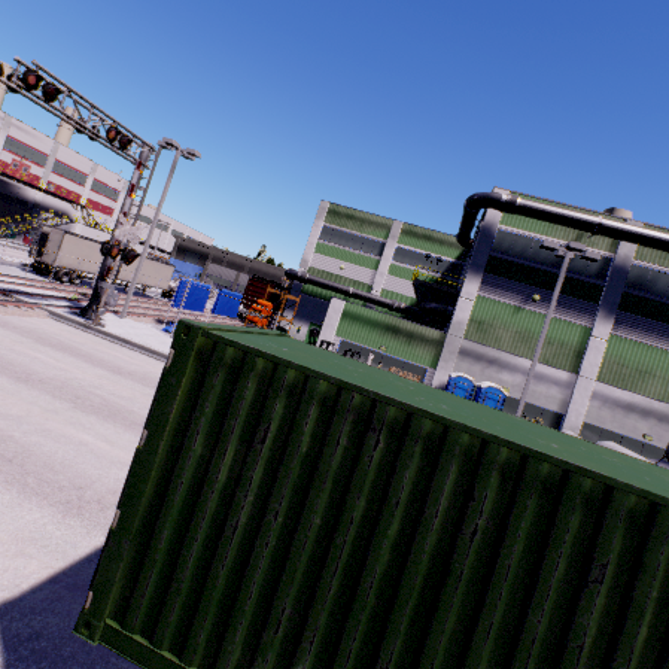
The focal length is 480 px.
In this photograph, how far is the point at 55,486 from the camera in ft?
25.6

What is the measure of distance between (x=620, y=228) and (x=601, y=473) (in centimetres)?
2972

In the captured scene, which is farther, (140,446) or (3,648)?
(3,648)

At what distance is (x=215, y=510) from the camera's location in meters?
3.52

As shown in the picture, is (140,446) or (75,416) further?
(75,416)

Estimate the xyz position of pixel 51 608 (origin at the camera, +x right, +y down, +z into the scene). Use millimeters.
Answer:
(-3113, 2982, 5405)

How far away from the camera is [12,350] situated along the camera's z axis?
46.5 feet

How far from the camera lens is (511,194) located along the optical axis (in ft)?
95.7

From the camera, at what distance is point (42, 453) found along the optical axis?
8.69 m

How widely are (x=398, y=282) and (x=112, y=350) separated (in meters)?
33.4

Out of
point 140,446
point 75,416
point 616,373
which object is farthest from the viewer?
point 616,373

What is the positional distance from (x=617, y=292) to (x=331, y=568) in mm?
31205

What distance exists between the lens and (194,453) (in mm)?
3547

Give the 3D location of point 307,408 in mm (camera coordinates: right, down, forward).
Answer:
(-193, 507, 3370)

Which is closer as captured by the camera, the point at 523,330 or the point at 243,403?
the point at 243,403

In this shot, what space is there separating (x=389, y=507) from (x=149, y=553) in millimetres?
1803

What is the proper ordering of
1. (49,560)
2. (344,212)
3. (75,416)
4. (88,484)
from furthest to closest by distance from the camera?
(344,212), (75,416), (88,484), (49,560)

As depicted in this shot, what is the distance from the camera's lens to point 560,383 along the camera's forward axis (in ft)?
97.8

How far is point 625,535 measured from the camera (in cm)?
299

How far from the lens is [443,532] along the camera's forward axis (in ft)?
10.5

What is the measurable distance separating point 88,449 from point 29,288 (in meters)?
20.3

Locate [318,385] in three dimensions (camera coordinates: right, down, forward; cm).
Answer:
(-12, 34, 336)

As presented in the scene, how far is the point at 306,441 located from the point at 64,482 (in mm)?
6537
